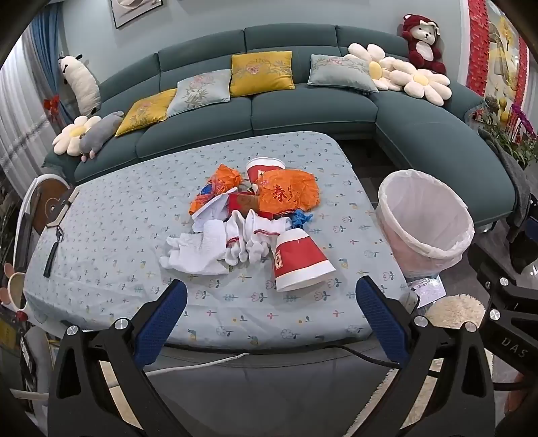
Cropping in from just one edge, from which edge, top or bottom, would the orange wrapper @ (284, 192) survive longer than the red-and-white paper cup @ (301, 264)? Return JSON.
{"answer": "bottom"}
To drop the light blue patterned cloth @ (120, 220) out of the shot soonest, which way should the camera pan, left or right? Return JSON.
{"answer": "right"}
